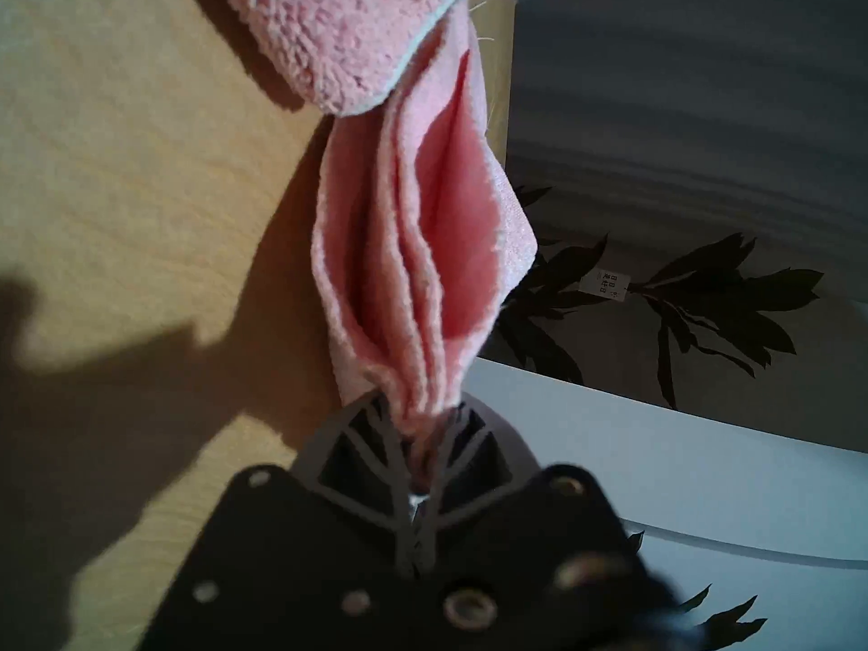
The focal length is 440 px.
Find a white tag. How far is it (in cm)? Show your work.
Position in the image: (603, 283)
Endpoints: (582, 276), (627, 288)
Size in pixels = √((627 − 582)² + (288 − 276)²) = 47 px
Actual size ≈ 12.4 cm
Distance from the camera = focal length × actual size / size in pixels = 440 × 12.4 / 47 = 116.1 cm
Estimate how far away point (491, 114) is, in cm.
36.7
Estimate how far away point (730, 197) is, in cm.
109.5
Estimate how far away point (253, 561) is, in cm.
5.8
